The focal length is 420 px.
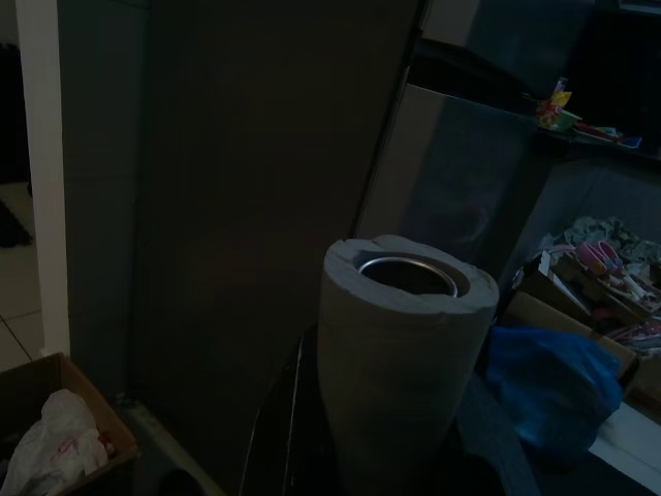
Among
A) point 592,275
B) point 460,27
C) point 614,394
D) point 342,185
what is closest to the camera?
point 460,27

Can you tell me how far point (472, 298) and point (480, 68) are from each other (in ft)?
1.548

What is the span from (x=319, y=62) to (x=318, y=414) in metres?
0.457

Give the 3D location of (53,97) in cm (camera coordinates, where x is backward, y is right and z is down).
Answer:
(-62.8, -42.1, -22.1)

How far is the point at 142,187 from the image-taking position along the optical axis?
75.1 centimetres

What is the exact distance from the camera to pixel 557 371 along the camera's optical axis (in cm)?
110.0

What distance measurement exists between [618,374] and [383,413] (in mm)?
1311

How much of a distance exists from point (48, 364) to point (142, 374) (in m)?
0.179

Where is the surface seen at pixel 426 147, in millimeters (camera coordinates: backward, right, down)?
(-416, 93, -96)

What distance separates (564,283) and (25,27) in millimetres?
1405

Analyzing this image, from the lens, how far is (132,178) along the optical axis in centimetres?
75.2

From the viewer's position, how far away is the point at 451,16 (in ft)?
1.246

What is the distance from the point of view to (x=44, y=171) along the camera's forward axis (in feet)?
2.312

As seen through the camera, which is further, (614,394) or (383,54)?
(614,394)

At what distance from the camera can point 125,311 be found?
870 millimetres

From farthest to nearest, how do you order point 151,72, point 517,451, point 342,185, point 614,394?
1. point 614,394
2. point 151,72
3. point 342,185
4. point 517,451

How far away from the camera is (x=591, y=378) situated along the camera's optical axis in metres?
1.054

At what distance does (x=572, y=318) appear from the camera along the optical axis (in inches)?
46.93

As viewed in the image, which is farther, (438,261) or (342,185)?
(342,185)

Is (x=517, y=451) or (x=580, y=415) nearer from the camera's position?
(x=517, y=451)

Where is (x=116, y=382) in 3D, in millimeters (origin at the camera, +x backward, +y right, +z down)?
(-941, -488, 314)

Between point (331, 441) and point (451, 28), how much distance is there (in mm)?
407

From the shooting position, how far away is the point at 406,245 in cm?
8.3
